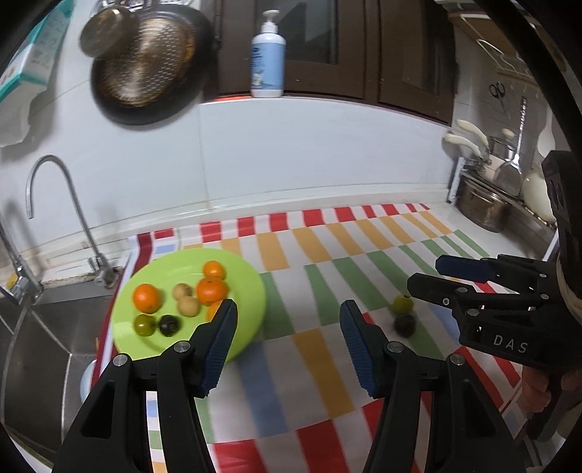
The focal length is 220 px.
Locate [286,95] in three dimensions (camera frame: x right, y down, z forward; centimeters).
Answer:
(-0.5, -31.1, 38.4)

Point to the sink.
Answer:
(47, 328)

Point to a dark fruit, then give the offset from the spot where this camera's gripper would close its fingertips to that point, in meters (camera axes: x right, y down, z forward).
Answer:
[405, 325], offset (0.141, 0.059, 0.101)

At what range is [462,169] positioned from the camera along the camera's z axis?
0.512 m

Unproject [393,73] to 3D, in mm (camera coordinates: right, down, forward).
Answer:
(271, -447, 398)

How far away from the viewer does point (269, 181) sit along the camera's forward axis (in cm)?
42.4

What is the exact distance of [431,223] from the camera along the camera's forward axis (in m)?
0.477

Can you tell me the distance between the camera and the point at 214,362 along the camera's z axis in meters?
0.076

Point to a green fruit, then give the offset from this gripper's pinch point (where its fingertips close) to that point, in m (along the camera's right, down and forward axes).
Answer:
(402, 304), offset (0.148, 0.040, 0.127)

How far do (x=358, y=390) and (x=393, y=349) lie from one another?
0.160m

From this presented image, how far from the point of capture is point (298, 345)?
0.237 m

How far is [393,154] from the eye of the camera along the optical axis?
1.534ft

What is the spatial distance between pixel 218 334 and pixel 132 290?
0.272 meters

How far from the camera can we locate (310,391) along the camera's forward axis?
190 millimetres

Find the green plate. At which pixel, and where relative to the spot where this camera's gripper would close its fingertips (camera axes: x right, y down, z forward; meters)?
(251, 291), offset (-0.048, 0.023, 0.153)

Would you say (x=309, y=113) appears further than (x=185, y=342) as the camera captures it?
Yes

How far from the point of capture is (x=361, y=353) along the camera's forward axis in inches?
3.15

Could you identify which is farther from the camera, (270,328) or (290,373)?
(270,328)

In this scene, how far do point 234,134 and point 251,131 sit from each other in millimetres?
31

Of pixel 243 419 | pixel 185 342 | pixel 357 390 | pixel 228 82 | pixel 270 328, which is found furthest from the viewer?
pixel 228 82

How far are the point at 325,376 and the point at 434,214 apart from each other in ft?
1.705
